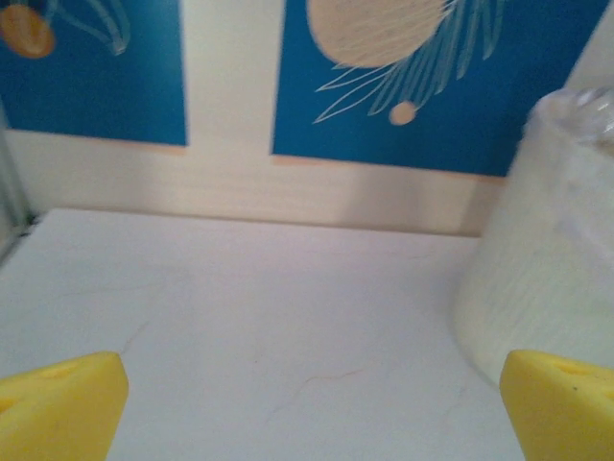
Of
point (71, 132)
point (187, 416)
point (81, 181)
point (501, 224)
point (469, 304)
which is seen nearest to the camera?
point (187, 416)

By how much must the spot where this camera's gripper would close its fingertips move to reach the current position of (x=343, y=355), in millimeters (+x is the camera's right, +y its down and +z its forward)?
(43, 121, 373)

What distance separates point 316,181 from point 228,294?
23.1cm

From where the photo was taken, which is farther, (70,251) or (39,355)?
(70,251)

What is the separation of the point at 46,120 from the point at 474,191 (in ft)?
2.228

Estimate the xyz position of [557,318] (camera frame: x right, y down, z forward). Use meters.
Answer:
(0.242, 0.086, 0.362)

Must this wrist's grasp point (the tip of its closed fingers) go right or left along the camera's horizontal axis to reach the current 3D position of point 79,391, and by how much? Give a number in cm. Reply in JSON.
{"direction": "left", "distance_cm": 4.8}

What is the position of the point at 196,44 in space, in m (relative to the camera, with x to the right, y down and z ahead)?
(-0.144, -0.239, 0.483)

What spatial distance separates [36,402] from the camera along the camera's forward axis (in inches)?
2.61

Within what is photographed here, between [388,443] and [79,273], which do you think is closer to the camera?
[388,443]

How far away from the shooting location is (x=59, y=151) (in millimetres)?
559

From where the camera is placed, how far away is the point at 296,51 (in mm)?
496

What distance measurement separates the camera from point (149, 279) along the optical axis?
518mm

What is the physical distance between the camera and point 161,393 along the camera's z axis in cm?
39.8

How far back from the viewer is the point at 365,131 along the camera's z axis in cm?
57.2

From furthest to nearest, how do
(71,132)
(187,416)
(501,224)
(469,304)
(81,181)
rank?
(81,181) → (71,132) → (469,304) → (501,224) → (187,416)

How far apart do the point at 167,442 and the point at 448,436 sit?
291mm

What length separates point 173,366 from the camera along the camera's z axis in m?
0.424

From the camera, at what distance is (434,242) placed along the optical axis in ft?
2.226

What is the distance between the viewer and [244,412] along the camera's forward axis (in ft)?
1.294

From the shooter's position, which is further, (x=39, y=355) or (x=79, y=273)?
(x=79, y=273)

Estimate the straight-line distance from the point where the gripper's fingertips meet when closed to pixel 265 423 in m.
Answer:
0.341

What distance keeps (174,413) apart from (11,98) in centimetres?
47.0

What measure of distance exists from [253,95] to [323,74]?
10.2 cm

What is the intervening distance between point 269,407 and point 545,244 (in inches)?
12.89

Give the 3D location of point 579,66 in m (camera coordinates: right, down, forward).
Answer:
(0.388, -0.232, 0.531)

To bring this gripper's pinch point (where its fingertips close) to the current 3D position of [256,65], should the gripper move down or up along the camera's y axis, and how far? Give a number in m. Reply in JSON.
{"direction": "up", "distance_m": 0.255}
